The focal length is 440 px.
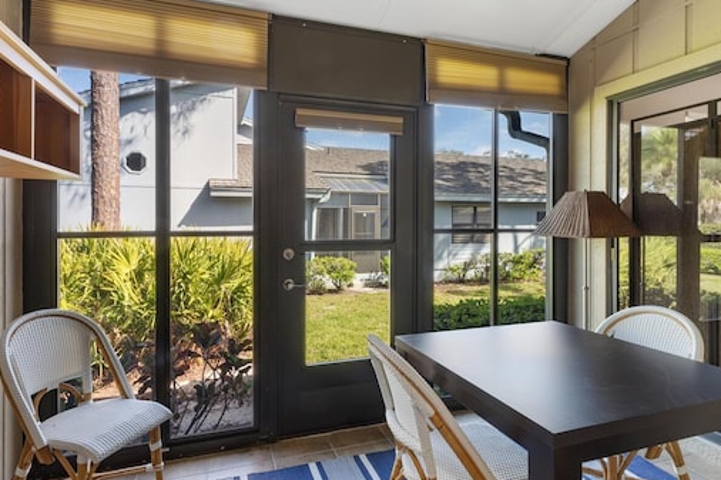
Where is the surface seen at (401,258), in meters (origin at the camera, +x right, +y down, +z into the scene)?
(0.25, 0.12, 2.84)

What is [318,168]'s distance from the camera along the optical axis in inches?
105

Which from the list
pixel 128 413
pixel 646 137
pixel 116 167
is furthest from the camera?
pixel 646 137

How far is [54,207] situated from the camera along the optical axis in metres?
2.15

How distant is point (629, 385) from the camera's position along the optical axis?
4.42 feet

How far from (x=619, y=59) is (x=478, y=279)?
1665 millimetres

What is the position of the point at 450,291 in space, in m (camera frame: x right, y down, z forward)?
(0.60, 0.35, 3.01)

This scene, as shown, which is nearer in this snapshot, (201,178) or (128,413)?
(128,413)

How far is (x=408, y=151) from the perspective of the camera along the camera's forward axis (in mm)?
2833

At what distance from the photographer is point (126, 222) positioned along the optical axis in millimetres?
2289

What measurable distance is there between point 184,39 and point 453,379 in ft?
6.90

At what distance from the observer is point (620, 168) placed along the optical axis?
295 cm

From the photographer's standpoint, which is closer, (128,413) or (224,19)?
(128,413)

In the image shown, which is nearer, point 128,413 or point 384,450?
point 128,413

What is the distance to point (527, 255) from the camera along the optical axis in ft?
10.5

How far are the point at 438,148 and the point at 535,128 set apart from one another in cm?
82

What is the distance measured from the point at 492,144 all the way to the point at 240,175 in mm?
1717

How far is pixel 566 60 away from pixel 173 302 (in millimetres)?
3077

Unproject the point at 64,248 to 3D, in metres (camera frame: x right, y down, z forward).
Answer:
(-1.51, 0.04, 2.20)

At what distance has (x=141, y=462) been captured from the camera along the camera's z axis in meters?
2.28

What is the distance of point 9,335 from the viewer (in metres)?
1.65

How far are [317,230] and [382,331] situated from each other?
0.78 metres

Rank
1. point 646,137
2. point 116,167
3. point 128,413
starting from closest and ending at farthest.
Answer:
1. point 128,413
2. point 116,167
3. point 646,137
